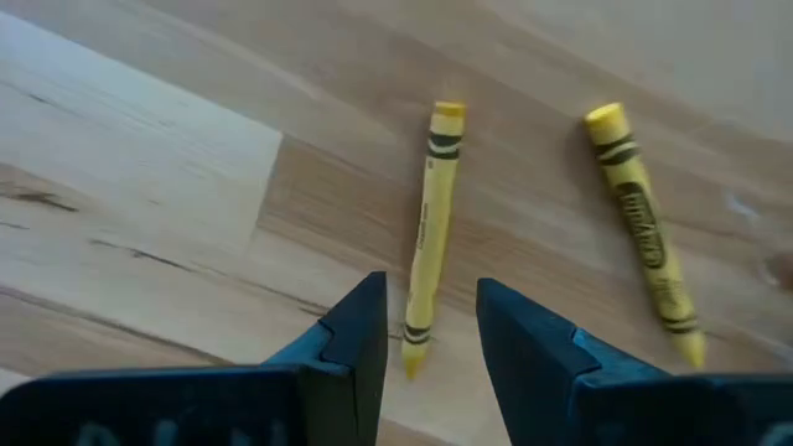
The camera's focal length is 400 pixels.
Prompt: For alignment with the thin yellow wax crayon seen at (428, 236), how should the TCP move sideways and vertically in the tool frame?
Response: left 0.3 cm, then up 1.0 cm

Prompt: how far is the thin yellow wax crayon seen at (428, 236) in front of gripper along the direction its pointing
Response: 1.5 cm

